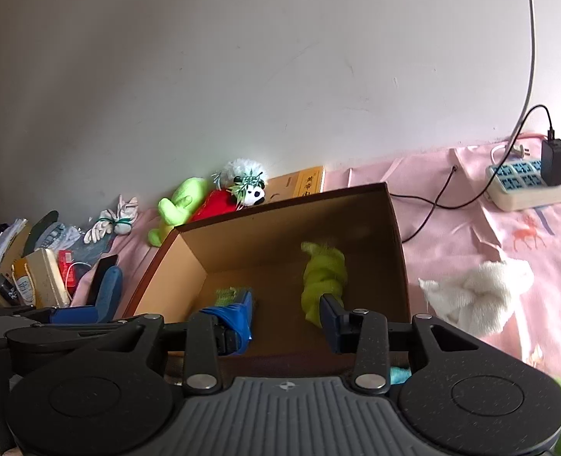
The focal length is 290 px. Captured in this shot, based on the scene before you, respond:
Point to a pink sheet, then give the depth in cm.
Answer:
(481,216), 35.2 cm

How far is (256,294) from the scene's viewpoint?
1.360ft

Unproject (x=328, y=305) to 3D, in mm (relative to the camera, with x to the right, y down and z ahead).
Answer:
(20, 32, 114)

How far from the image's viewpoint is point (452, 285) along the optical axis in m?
0.252

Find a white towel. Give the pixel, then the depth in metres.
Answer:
(477, 289), 0.227 metres

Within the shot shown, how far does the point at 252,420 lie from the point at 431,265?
1.171ft

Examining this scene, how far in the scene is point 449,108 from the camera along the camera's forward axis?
18.50 inches

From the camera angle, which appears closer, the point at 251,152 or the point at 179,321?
the point at 179,321

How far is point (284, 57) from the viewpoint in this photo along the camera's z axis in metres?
0.483

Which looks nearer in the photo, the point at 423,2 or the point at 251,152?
the point at 423,2

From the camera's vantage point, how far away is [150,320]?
0.084 m

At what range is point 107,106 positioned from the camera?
60.6 cm

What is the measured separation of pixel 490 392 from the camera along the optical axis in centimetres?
4.3

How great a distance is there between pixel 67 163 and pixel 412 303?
1025 millimetres

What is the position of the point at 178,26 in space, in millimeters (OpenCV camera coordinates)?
(-213, -416, 461)

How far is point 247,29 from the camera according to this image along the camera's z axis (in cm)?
45.3

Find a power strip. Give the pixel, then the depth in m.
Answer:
[527, 184], 0.317 m

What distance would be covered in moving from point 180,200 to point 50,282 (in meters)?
0.441

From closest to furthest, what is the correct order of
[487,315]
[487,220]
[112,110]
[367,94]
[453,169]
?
[487,315] → [487,220] → [453,169] → [367,94] → [112,110]

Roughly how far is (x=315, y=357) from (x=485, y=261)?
262 mm
